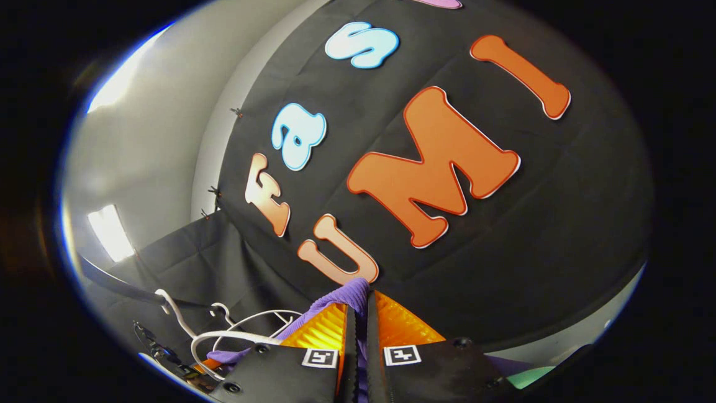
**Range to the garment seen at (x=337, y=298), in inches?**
About 4.8 in.

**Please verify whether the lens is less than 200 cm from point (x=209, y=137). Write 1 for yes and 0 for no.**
1

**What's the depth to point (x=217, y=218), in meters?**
About 1.093 m.

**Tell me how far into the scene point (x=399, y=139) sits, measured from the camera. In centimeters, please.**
About 47.5 cm.

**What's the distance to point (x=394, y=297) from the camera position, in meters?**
About 0.642 m.

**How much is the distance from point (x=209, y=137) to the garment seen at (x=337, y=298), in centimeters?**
About 157.0 cm.

